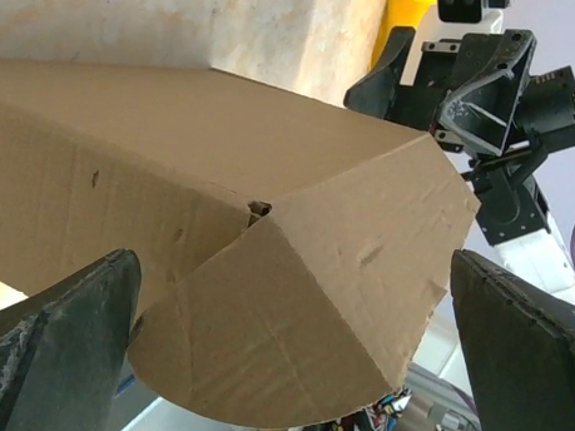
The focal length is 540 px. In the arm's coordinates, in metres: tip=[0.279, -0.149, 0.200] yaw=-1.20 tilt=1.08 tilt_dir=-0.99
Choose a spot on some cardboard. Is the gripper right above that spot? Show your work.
Cardboard: at (290, 207)
Where the gripper would land: (293, 261)
Error right in the image ≈ 0.008 m
Error up in the image ≈ 0.011 m
Image right, in the arm's axes = (cos(yaw), sin(yaw)) = (cos(-1.20), sin(-1.20)) = (0.362, -0.932)
Image up, in the arm's axes = (-sin(yaw), cos(yaw)) = (0.932, 0.362)
Move = error right · image right + error up · image up = 0.008 · (0.362, -0.932) + 0.011 · (0.932, 0.362) = (0.013, -0.003) m
Goal = tip + move = (0.279, -0.149) + (0.013, -0.003) = (0.292, -0.152) m
Length of the move = √(0.013² + (-0.003)²) = 0.013 m
Lined up (within 0.02 m)? 0.013 < 0.02, so yes
